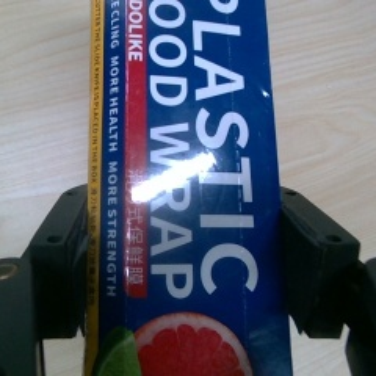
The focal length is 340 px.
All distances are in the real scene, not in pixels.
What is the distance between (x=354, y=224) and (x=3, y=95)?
27.7cm

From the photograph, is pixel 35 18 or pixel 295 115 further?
pixel 295 115

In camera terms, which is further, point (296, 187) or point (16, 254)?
point (296, 187)

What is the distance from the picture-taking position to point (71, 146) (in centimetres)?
22.9

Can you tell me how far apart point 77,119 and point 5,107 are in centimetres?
5.0

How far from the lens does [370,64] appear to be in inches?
11.71

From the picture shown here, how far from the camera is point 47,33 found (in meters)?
0.231

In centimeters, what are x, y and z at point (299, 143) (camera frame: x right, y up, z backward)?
(8.5, 3.4, -27.4)

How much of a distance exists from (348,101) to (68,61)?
0.220 metres

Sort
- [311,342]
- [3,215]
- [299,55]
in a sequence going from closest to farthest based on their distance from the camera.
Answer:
[3,215], [311,342], [299,55]

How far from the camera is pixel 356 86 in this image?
0.292 metres

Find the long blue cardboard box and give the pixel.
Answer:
(188,157)

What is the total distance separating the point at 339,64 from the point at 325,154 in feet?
0.247

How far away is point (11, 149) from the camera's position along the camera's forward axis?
0.219 metres

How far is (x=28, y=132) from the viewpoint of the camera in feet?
0.730

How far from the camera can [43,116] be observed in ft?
0.741

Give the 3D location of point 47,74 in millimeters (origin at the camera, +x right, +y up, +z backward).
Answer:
(-99, 80, -229)

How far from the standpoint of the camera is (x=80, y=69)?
235 millimetres
